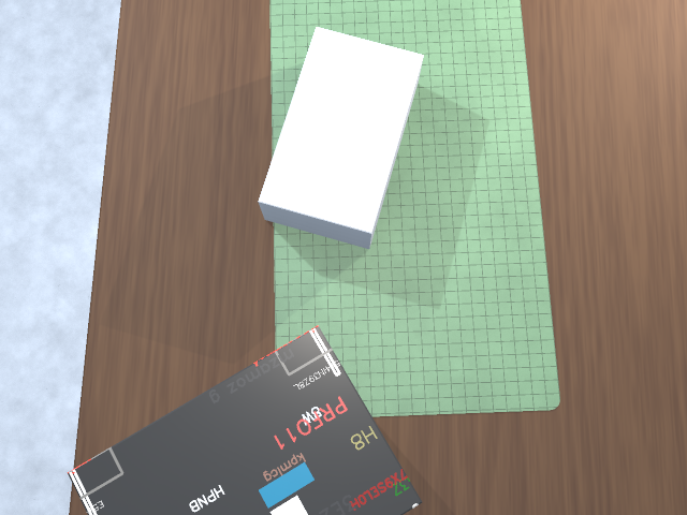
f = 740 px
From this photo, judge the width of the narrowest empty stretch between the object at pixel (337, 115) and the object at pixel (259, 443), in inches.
4.2

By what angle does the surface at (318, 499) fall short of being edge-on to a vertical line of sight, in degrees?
90

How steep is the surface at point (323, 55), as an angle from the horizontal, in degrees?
0

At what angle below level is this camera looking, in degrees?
77

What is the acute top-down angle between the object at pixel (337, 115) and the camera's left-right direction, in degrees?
74

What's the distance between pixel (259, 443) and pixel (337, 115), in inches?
13.0

